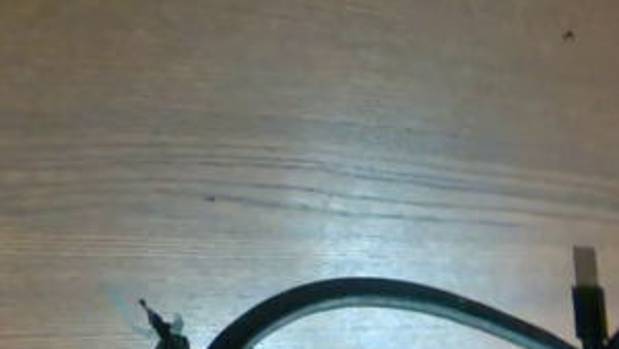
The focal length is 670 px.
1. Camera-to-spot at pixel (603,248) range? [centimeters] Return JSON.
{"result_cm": 45.2}
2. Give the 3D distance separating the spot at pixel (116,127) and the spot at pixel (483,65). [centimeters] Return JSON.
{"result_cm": 18.8}
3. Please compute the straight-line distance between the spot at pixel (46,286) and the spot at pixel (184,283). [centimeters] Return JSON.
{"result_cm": 6.6}
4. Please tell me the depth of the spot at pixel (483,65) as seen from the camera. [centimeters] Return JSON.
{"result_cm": 35.2}
